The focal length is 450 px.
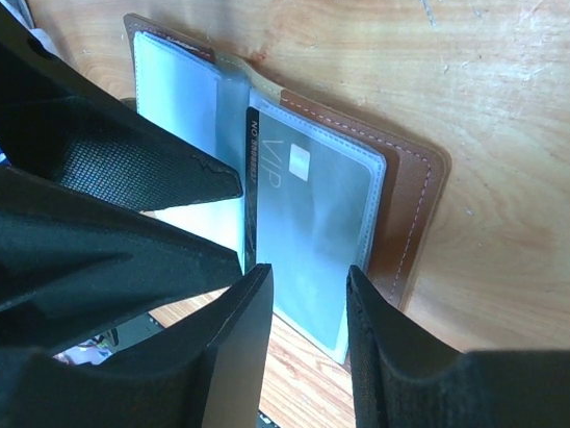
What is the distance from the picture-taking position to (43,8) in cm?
29.4

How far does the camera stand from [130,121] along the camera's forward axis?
15.9 centimetres

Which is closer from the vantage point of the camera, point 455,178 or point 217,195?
point 455,178

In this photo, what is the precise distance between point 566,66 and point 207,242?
10.6cm

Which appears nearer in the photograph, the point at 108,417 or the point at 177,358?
the point at 108,417

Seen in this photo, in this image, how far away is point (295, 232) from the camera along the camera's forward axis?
0.163 meters

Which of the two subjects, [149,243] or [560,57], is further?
[149,243]

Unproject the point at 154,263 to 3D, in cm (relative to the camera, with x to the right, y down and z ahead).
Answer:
(-3.8, 1.5, 13.6)

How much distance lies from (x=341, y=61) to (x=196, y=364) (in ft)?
0.318

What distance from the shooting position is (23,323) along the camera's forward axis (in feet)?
0.459

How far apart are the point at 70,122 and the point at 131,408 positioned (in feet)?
0.428

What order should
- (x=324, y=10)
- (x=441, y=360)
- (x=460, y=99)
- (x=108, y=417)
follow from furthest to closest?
(x=324, y=10) > (x=460, y=99) > (x=441, y=360) > (x=108, y=417)

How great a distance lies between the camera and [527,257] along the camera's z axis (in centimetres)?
10.9

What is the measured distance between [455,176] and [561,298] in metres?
0.040

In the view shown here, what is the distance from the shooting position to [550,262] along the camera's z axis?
105mm

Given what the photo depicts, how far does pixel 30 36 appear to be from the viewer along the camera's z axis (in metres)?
0.152

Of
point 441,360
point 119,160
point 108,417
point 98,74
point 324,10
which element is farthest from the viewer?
point 98,74

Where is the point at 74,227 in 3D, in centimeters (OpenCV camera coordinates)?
(-5.4, 0.4, 12.0)

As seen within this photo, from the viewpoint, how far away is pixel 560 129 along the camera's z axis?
0.305 feet

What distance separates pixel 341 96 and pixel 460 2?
1.76 inches

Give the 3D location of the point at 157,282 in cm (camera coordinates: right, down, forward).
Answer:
(-3.9, 2.1, 14.1)

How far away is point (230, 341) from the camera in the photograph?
8.6 centimetres
